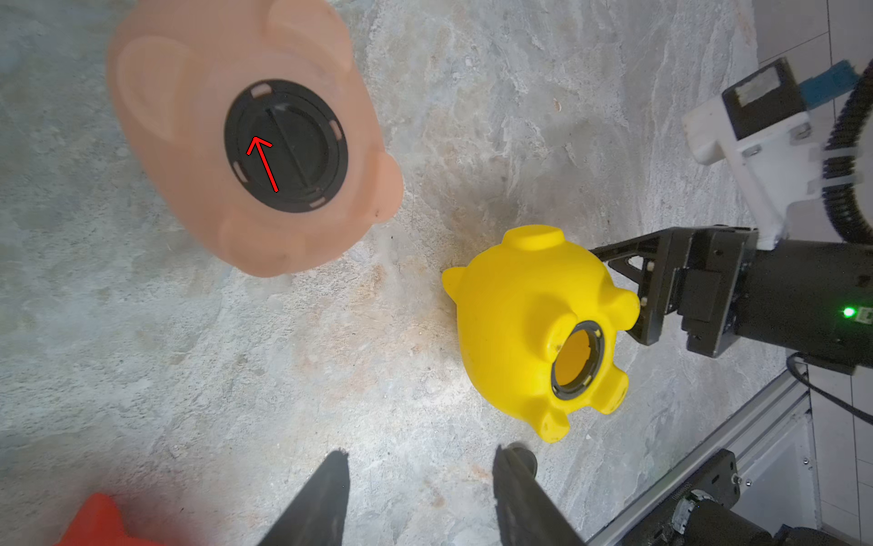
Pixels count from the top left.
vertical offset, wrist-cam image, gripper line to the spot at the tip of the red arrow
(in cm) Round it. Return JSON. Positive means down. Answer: {"down_cm": -8}
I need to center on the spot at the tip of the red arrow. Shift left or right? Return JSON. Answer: {"estimate": "left"}
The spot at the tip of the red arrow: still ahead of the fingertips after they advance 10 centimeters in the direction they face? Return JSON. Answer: {"estimate": false}
